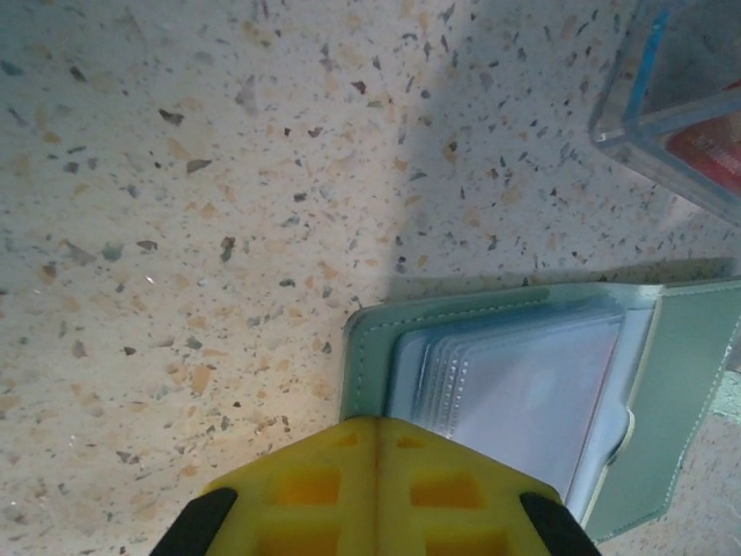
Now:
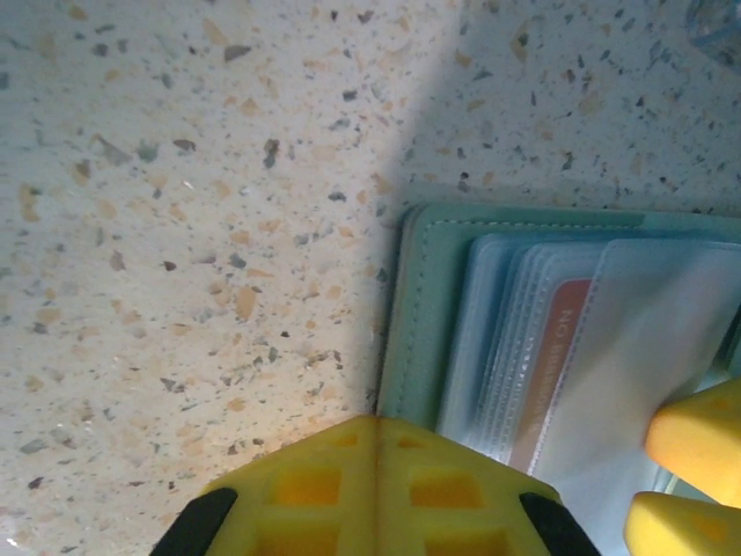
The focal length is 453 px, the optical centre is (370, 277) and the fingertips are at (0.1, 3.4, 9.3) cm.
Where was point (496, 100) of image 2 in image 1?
[430, 195]
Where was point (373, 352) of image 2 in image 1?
[319, 415]
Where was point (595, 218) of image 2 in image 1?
[507, 298]
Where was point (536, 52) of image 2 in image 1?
[464, 156]
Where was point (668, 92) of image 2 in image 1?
[577, 183]
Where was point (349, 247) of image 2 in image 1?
[297, 325]
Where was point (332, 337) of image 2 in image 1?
[281, 404]
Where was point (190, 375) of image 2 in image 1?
[145, 447]
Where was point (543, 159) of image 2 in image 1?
[471, 242]
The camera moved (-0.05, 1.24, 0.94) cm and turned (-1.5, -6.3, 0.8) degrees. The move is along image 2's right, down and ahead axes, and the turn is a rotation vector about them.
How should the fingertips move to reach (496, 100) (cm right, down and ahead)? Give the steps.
In image 1: (430, 195)
Lens distortion: small
With the camera's turn undone = (430, 195) rotated by (1.5, 6.3, -0.8) degrees = (481, 180)
Disparity in y = 180 − 100 = 80 px
Pixels from centre = 180 − 277 = -97 px
Depth = (focal length × move down − pixels from centre × move ahead) / disparity = (453 × 1.24 − (-97) × 0.94) / 80 = (561.72 − (-91.18)) / 80 = 652.9 / 80 = 8.2 cm
Right of the camera = (x − centre x) × depth / focal length = (496 − 370) × 8.2 / 453 = 2.3 cm
Down from the camera = (y − centre y) × depth / focal length = (100 − 277) × 8.2 / 453 = -3.2 cm
Offset = (right, down, depth) − fingertips = (2.3, -3.2, 8.2) − (0.1, 3.4, 9.3) = (2.2, -6.6, -1.1) cm
Between the fingers? no
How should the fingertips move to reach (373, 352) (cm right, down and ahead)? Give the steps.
In image 1: (319, 415)
Lens distortion: small
With the camera's turn undone = (319, 415) rotated by (1.5, 6.3, -0.8) degrees = (371, 402)
Disparity in y = 402 − 352 = 50 px
Pixels from centre = 402 − 277 = 125 px
Depth = (focal length × move down − pixels from centre × move ahead) / disparity = (453 × 1.24 − 125 × 0.94) / 50 = (561.72 − 117.5) / 50 = 444.22 / 50 = 8.9 cm
Right of the camera = (x − centre x) × depth / focal length = (373 − 370) × 8.9 / 453 = 0.1 cm
Down from the camera = (y − centre y) × depth / focal length = (352 − 277) × 8.9 / 453 = 1.5 cm
Offset = (right, down, depth) − fingertips = (0.1, 1.5, 8.9) − (0.1, 3.4, 9.3) = (0.0, -1.9, -0.4) cm
Between the fingers? no
